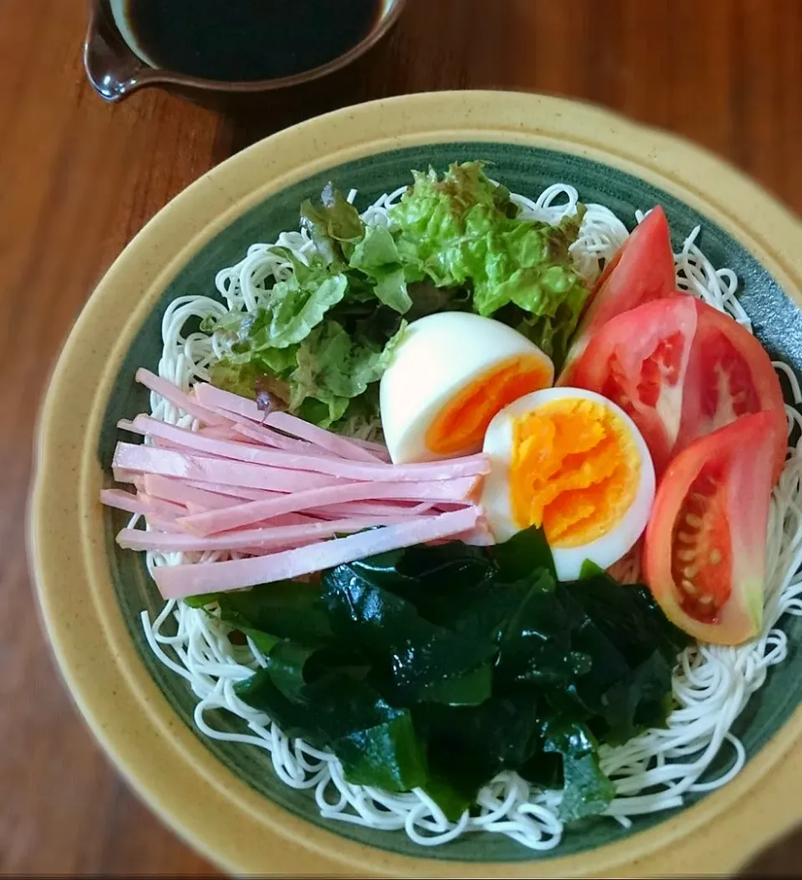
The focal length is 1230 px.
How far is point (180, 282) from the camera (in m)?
0.360
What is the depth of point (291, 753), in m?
0.313
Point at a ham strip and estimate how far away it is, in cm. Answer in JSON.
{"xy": [313, 460], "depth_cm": 32.9}
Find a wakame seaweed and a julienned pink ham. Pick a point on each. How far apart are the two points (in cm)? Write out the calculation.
Wakame seaweed: pixel (461, 668), depth ≈ 29.6 cm
Julienned pink ham: pixel (277, 494), depth ≈ 32.8 cm
Gap in the image plane ≈ 6.3 cm
Depth gap = 32.8 − 29.6 = 3.2 cm
Straight-line distance = √(gap in the image plane² + depth gap²) = √(6.3² + 3.2²) = 7.1 cm
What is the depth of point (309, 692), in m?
0.300
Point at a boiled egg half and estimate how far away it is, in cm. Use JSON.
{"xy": [569, 476], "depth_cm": 32.3}
